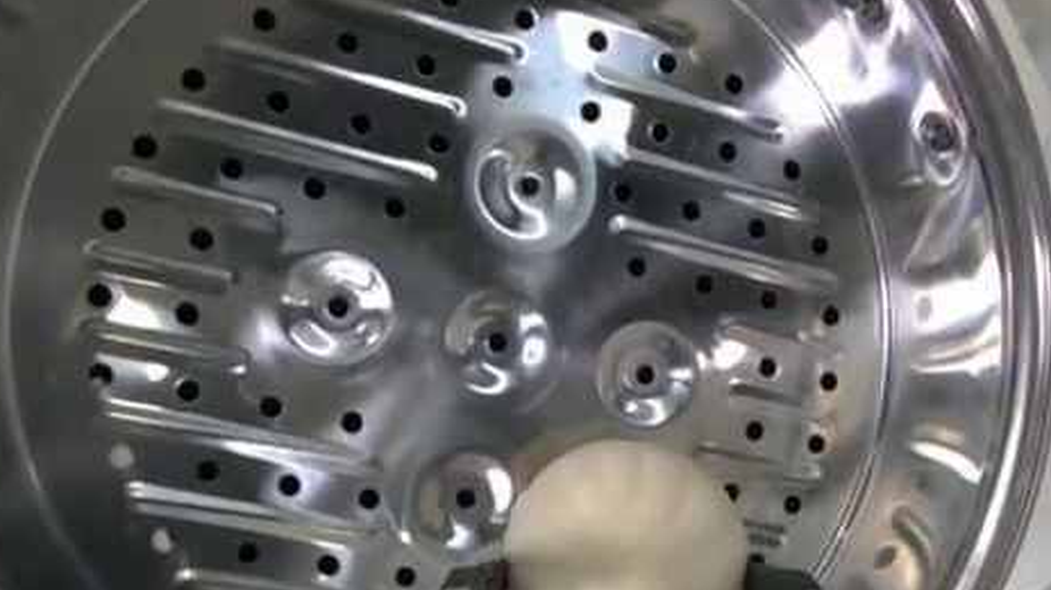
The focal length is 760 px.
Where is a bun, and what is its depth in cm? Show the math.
Pixel: (620, 543)
Edge pixels: (505, 544), (745, 544)
Span in the image = 745 - 505 = 240 px
Physical span ≈ 7.5 cm
Distance = focal length * physical span / span in the image = 760 * 7.5 / 240 = 23.8 cm
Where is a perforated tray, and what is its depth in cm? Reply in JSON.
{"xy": [312, 323], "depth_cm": 23.4}
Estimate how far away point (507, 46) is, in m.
0.24
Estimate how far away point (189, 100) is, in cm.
22.2
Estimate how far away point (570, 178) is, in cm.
24.7
